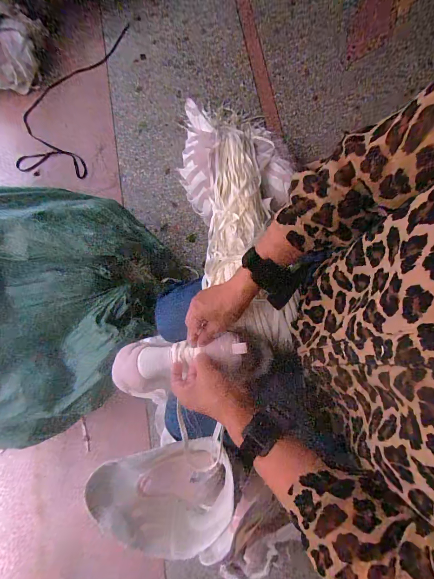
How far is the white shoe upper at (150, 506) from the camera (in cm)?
43.2
